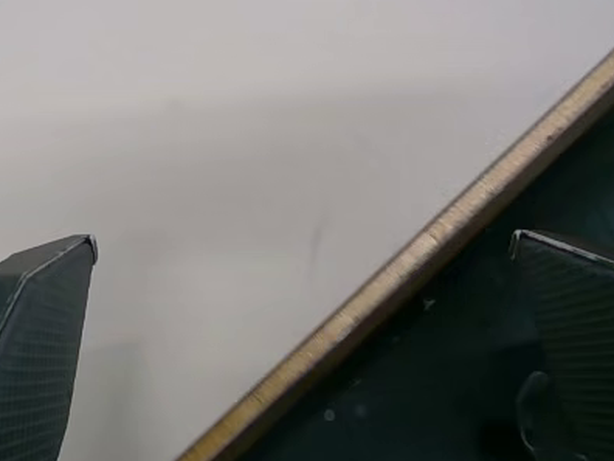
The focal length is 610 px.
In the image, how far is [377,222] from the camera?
0.124m

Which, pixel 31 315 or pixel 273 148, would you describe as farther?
pixel 273 148

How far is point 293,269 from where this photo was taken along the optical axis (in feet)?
0.396

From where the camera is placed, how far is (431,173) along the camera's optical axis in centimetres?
12.7

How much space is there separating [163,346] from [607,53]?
4.34 inches

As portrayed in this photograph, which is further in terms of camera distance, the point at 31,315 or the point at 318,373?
the point at 318,373

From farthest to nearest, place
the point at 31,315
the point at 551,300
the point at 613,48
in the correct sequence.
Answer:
the point at 613,48 → the point at 551,300 → the point at 31,315

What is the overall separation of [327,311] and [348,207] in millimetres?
22

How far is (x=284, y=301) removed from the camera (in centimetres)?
11.8

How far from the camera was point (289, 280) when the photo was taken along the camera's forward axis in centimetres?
12.0

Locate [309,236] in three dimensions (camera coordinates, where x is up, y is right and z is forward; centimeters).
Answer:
(-0.1, 0.0, 12.3)

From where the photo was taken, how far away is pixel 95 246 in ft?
0.313

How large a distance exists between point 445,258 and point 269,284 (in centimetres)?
3.4

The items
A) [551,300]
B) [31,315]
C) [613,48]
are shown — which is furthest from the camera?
[613,48]

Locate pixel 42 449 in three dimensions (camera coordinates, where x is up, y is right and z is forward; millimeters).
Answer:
(-27, -32, 72)

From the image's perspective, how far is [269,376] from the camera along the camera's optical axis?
112mm

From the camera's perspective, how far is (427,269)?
119 millimetres

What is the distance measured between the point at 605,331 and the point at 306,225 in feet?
0.192

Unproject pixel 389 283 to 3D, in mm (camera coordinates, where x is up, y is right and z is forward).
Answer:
(-10, 15, 117)

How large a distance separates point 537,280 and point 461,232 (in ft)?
0.072

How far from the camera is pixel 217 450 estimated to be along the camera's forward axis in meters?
0.107
